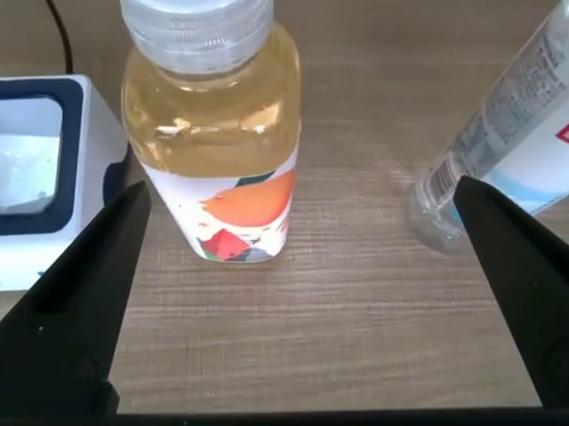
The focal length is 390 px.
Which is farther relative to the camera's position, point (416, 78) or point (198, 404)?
point (416, 78)

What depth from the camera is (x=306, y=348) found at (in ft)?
0.772

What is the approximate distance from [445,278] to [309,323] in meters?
0.093

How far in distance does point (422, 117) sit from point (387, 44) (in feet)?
0.240

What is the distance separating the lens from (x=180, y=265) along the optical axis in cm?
24.8

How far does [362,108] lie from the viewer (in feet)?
0.972

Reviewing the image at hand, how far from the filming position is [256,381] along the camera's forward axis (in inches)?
8.92

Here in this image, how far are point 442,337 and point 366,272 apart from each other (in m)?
0.060

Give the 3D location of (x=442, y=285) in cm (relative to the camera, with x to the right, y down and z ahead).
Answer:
(10.2, 4.7, 25.2)

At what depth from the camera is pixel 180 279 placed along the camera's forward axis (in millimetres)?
245

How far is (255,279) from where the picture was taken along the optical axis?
24.7 centimetres

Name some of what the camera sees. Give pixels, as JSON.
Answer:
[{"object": "juice bottle", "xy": [212, 141]}, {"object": "clear water bottle", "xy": [556, 118]}]

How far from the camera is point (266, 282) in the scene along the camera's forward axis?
247 millimetres

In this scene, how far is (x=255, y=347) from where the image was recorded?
23.3cm

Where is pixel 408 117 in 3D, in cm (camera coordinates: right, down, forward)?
(9.4, -7.3, 29.6)

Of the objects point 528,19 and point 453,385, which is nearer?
point 453,385

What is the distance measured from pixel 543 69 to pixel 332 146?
154mm
